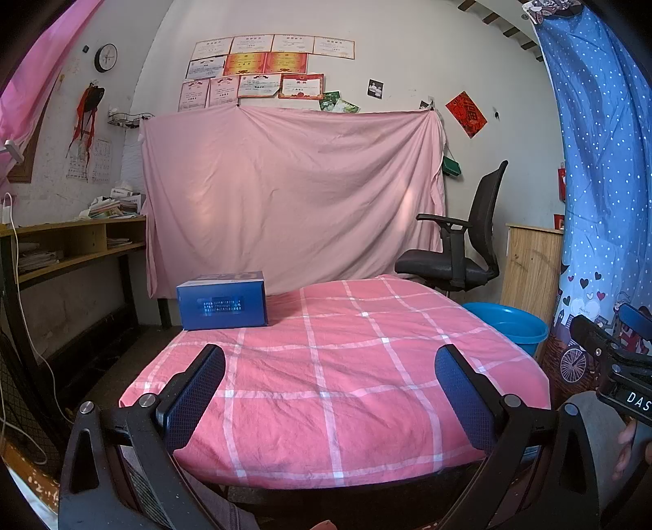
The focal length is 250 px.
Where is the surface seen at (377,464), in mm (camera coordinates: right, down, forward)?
(49, 183, 187)

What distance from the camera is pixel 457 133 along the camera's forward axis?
55.24 inches

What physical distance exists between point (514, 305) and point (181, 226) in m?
1.695

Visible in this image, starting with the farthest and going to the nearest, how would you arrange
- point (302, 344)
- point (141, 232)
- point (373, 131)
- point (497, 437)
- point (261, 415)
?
point (373, 131) → point (141, 232) → point (302, 344) → point (261, 415) → point (497, 437)

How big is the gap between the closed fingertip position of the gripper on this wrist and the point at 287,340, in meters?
0.224

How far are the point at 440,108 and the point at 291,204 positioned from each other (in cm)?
127.4

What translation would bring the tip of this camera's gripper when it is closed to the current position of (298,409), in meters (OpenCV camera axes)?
(-0.028, 0.097, 0.091)

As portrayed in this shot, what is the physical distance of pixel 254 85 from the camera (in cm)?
114.2

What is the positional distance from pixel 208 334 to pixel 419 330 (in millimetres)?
326

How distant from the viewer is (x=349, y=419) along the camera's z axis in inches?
8.35

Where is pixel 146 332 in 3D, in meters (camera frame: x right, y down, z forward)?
(-1.168, 0.366, 1.281)

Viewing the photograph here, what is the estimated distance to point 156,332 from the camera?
130.1 centimetres

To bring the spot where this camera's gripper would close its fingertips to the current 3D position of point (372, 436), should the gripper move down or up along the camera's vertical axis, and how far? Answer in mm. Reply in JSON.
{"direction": "down", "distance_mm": 116}

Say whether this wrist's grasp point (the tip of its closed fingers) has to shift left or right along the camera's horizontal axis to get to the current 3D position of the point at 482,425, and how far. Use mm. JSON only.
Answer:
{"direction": "right", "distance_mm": 50}

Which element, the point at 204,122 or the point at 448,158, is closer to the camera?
the point at 204,122

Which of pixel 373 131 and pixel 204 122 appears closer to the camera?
pixel 204 122

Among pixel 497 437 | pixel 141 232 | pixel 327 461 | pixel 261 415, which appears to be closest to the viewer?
pixel 497 437

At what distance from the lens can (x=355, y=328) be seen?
381 millimetres

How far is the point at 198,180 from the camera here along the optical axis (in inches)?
46.49

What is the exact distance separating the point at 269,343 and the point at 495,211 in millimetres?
1936

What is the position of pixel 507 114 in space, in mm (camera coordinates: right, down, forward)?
(1590, -1419, 1416)

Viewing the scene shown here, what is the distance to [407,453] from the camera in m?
0.190

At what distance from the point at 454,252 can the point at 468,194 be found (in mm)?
965

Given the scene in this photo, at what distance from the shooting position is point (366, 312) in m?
0.435

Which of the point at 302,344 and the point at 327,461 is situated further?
the point at 302,344

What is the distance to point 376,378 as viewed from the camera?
0.882ft

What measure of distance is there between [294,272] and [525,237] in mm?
1186
